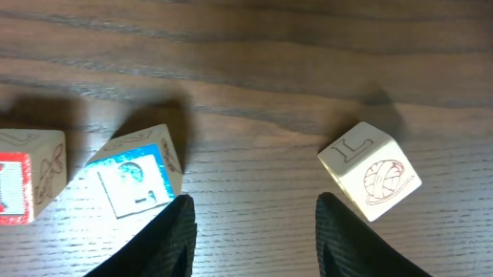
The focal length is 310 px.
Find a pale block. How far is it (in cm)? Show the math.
Pixel: (363, 159)
Edge pixels: (345, 134), (396, 202)
Apparent size = √((396 − 345)² + (202 − 134)²) = 85 px
Physical size ≈ 3.9 cm
Depth = focal length × physical size / apparent size = 310 × 3.9 / 85 = 14.2 cm
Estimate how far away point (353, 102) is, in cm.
16.3
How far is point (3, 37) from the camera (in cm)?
13.6
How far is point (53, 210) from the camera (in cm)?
15.2
